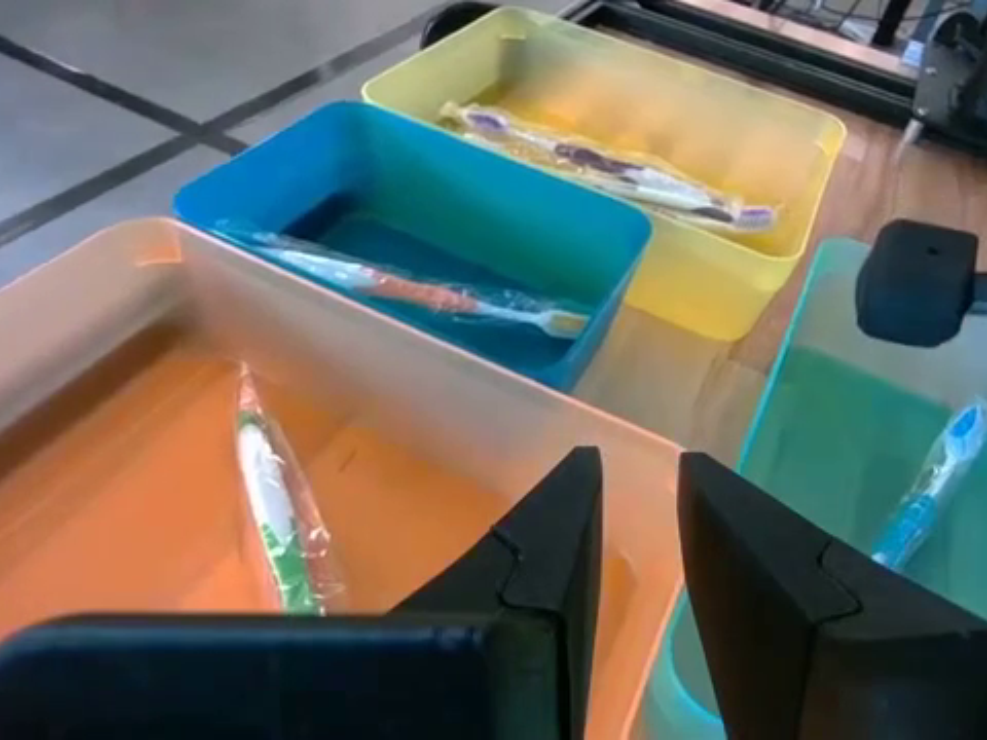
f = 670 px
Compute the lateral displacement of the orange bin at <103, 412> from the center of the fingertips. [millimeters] Left 215mm.
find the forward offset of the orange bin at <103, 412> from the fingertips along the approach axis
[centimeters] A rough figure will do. Approx. 16cm.
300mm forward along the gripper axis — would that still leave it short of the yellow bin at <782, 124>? Yes.
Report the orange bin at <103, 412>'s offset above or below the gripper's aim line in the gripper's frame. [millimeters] Down 56mm.
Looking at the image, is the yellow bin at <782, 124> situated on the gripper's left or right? Right.
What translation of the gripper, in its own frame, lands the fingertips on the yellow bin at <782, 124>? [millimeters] Right 133mm; up 63mm; forward 410mm.
